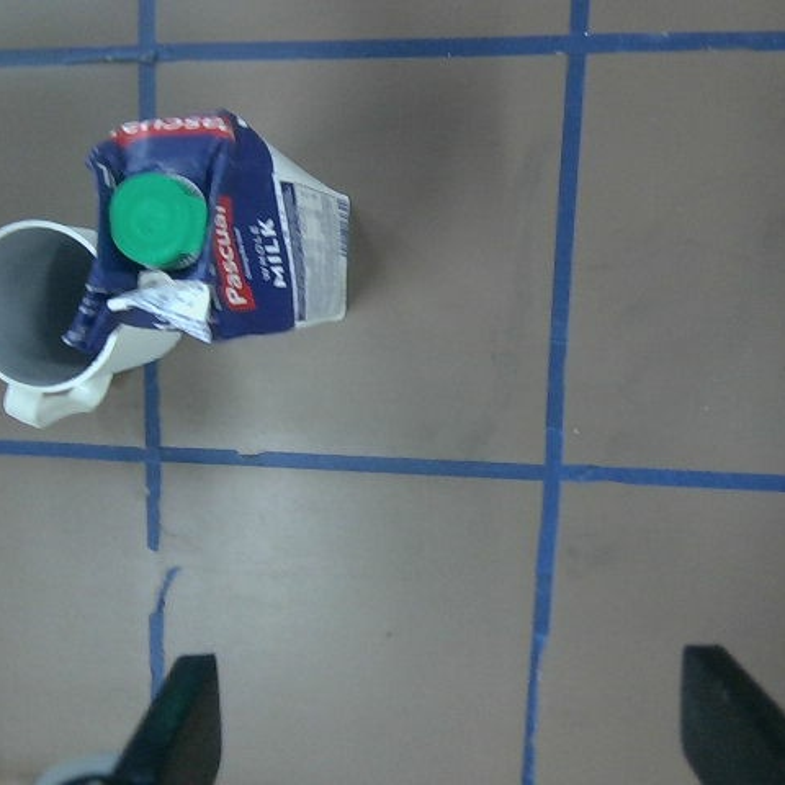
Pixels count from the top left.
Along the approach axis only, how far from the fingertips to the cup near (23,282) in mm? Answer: That'd be 250 mm.
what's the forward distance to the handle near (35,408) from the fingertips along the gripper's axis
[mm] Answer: 227 mm or so.
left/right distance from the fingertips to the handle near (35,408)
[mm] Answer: That's 192 mm left.
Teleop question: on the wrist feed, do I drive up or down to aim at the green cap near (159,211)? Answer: Head up to aim at the green cap near (159,211).
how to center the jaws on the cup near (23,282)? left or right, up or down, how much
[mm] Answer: The move is 207 mm left and 94 mm up.
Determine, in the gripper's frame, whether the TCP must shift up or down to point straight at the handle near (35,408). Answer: In gripper coordinates, pointing straight at the handle near (35,408) requires the gripper to move up.
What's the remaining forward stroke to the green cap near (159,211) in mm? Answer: Estimated 104 mm.
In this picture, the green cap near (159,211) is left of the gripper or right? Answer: Left, judging by the image.
